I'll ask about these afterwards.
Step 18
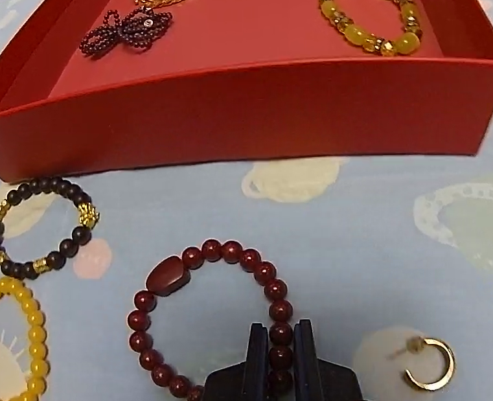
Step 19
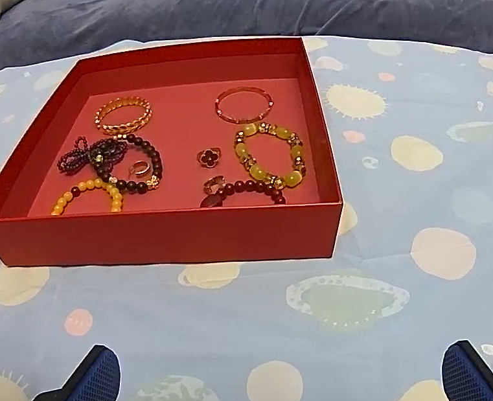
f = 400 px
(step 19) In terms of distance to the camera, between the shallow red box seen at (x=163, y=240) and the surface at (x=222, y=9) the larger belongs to the surface at (x=222, y=9).
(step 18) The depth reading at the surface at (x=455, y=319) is 114 millimetres.
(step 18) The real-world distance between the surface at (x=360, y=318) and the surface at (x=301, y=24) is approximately 167 millimetres.
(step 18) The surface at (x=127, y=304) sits 145 millimetres from the camera.
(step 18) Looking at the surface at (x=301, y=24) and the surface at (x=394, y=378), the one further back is the surface at (x=301, y=24).
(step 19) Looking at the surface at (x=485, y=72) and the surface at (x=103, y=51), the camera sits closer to the surface at (x=485, y=72).
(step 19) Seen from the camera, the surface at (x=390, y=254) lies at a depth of 249 millimetres.
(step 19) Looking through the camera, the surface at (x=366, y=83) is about 408 millimetres away.
